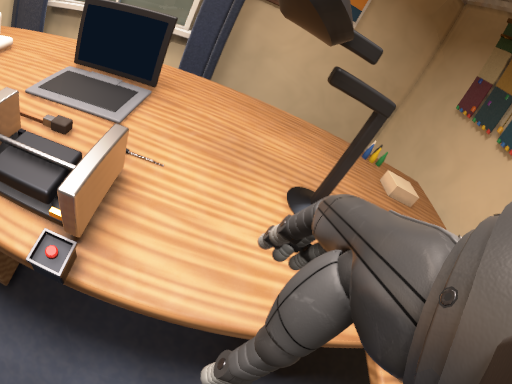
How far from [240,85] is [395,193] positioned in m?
1.791

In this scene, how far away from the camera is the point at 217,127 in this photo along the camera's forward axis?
980 millimetres

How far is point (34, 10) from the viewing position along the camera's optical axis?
57.63 inches

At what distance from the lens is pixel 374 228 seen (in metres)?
0.071

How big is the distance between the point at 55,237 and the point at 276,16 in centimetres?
233.6

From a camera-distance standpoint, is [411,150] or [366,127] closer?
[366,127]

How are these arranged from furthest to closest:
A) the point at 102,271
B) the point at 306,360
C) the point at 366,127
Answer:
1. the point at 306,360
2. the point at 366,127
3. the point at 102,271

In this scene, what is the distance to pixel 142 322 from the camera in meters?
1.038

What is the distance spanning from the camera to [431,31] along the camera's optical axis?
6.073 feet

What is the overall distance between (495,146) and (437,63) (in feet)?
3.972

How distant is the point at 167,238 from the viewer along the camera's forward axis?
1.769 feet

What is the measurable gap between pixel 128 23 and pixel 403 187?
149.5cm

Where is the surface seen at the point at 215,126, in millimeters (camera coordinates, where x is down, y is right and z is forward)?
(-254, -157, 980)

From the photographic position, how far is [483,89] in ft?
4.420

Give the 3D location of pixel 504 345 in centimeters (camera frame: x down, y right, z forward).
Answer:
(1.8, 2.9, 1.6)

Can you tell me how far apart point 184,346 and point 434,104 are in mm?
2669

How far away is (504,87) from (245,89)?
7.489 feet

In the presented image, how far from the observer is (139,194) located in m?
0.588

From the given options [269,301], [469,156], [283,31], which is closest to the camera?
[269,301]

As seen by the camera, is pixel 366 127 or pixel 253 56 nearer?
pixel 366 127

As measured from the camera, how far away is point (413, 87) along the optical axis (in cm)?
226.4

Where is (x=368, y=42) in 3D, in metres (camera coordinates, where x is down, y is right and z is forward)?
(-0.344, 0.259, 0.492)

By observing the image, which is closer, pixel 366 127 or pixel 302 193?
pixel 366 127
